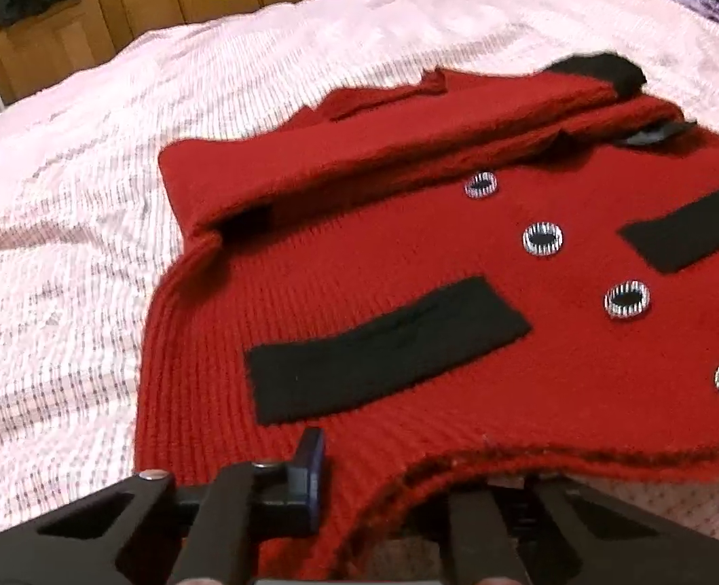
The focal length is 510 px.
### Between the spot at (602, 217) and the spot at (105, 220), which is at greater depth?
the spot at (105, 220)

### Which is closest to the camera between the spot at (193, 564) and the spot at (664, 221)?
the spot at (193, 564)

### What's the camera depth reading for the spot at (56, 33)?
103.8 in

### How much distance lies between the spot at (652, 383) and the spot at (105, 220), point to point?
15.4 in

### Which of the spot at (275, 304) and the spot at (652, 383) is at the front, depth-wise?
the spot at (652, 383)

